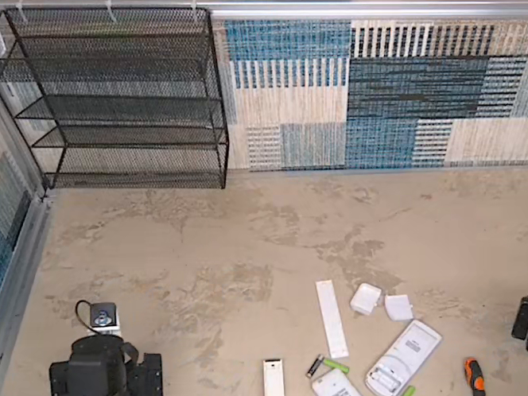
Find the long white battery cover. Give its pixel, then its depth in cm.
(328, 296), 105.2 cm
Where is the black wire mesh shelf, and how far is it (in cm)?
(95, 96), 112.2 cm
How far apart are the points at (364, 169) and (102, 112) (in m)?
0.537
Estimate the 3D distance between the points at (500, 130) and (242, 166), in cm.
53.5
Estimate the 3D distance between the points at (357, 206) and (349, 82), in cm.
23.7
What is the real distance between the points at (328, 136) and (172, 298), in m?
0.449
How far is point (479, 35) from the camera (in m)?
1.060
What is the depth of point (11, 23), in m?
0.955
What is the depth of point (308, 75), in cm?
111.6
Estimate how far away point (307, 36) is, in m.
1.050
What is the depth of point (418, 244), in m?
1.134
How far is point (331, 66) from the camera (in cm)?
109.8
